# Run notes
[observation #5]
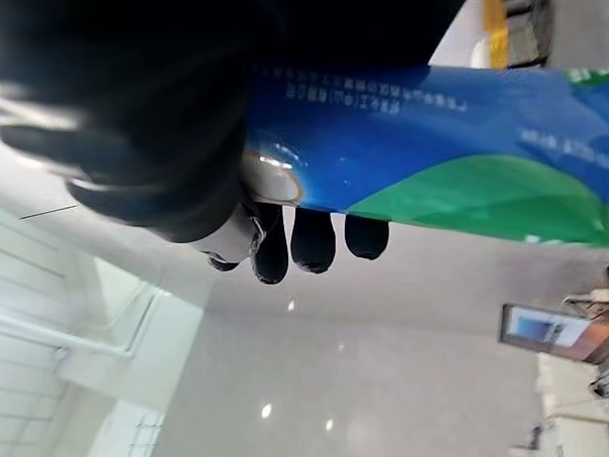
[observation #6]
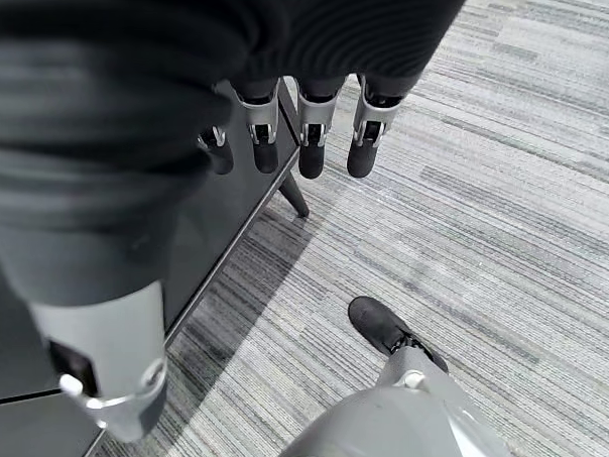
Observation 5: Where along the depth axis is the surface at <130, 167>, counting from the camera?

62 mm

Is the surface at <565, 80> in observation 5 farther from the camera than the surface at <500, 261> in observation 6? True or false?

False

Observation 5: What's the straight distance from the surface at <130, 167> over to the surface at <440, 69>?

75 mm

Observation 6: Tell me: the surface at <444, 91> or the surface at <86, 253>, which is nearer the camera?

The surface at <86, 253>

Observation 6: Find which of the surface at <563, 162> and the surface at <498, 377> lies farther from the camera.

The surface at <563, 162>

